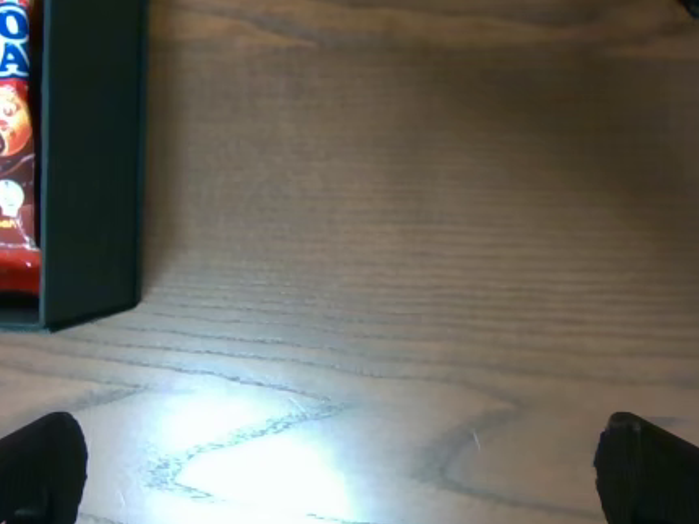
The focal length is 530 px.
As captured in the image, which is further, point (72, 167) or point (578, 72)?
point (578, 72)

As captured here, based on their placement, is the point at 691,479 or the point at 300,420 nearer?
the point at 691,479

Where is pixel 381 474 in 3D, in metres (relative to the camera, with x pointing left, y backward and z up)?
(-0.017, -0.271, -0.109)

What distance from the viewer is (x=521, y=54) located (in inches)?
10.41

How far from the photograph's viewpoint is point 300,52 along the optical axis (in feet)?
0.874

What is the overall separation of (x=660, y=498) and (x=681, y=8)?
0.890ft

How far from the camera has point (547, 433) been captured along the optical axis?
10.58 inches

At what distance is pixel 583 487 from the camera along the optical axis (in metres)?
0.269

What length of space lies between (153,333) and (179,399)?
37 millimetres

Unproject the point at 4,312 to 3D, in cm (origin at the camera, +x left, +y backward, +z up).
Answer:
(13.8, -20.6, -2.0)

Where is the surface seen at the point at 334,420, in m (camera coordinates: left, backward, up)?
(0.008, -0.270, -0.082)

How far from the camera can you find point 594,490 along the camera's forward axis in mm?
269

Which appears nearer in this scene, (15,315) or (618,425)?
(618,425)

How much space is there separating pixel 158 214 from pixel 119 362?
80mm

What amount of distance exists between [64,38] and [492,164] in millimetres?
196

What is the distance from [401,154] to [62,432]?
21.1cm

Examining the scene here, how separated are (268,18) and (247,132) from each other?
0.059m

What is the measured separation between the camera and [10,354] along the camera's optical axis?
10.73 inches

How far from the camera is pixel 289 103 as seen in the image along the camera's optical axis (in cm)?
26.7

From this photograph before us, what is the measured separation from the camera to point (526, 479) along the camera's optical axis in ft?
0.884

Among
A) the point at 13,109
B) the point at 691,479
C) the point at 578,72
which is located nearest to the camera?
the point at 691,479

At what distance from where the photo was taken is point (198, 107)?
0.879 ft

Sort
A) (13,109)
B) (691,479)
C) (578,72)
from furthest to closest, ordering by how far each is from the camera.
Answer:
(578,72) > (13,109) > (691,479)
